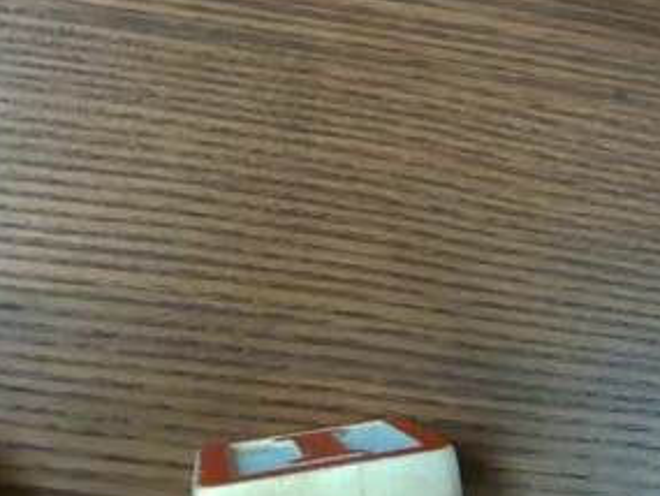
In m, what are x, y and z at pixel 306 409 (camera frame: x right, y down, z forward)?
(-0.003, 0.024, 0.111)

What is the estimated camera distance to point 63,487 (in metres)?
0.104

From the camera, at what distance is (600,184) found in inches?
4.77

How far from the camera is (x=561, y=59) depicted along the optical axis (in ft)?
0.402

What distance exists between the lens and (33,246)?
10.7 centimetres

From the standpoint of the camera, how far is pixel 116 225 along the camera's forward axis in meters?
0.109

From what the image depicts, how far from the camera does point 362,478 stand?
0.081m

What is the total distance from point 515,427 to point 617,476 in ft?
0.060

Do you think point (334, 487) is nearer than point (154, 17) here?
Yes

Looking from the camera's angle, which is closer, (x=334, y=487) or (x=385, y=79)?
(x=334, y=487)

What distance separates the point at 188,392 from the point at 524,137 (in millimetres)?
65

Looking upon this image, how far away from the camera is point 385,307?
0.114m

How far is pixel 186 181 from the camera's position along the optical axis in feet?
0.367

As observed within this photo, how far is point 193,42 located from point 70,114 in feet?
0.069

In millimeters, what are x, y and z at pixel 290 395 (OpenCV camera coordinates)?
(-6, 22, 110)

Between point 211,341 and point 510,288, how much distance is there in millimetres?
47

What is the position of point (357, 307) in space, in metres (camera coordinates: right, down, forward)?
(0.004, 0.009, 0.113)

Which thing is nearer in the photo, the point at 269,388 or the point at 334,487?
the point at 334,487

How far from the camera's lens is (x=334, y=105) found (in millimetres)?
116

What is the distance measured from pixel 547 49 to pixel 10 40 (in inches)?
3.25
